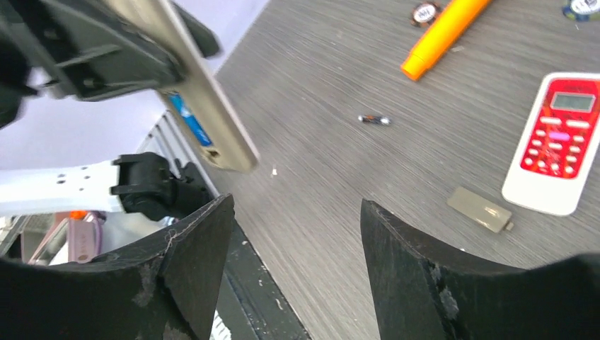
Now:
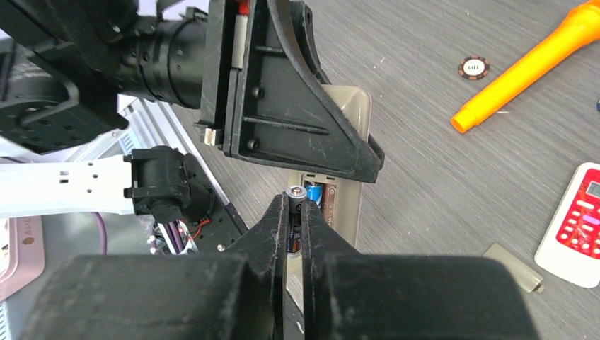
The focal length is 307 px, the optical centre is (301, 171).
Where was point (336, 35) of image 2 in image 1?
[299, 25]
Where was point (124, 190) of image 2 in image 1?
[111, 188]
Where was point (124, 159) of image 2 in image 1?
[113, 162]
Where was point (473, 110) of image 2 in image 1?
[419, 53]
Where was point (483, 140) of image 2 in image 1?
[440, 82]
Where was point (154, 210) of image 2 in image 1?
[138, 206]
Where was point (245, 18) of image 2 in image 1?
out of view
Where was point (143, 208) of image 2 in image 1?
[131, 205]
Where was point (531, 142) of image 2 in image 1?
[490, 71]
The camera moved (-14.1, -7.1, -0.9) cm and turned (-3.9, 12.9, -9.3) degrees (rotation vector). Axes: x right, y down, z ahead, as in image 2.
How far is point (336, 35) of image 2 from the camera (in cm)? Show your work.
Match in image 1: (299, 25)
Lens distortion: small
With the camera's turn undone = (299, 25) rotated by (3.9, -12.9, 9.3) degrees = (255, -9)
Shift in x = 255 − 336 = -81 px
Pixels from centre = 255 − 301 = -46 px
Depth = (focal length × move right − pixels from centre × move ahead) ÷ shift = (307 × (-14.1) − (-46) × (-0.9)) ÷ (-81) = (-4328.7 − 41.4) ÷ (-81) = -4370.1 ÷ (-81) = 54.0 cm
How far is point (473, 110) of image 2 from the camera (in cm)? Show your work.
Match in image 1: (419, 53)
Lens distortion: small
With the camera's turn undone = (419, 53) rotated by (3.9, -12.9, 9.3) degrees = (365, 52)
Shift in x = 365 − 473 = -108 px
Pixels from centre = 365 − 301 = 64 px
Depth = (focal length × move right − pixels from centre × move ahead) ÷ shift = (307 × (-14.1) − 64 × (-0.9)) ÷ (-108) = (-4328.7 − (-57.6)) ÷ (-108) = -4271.1 ÷ (-108) = 39.5 cm
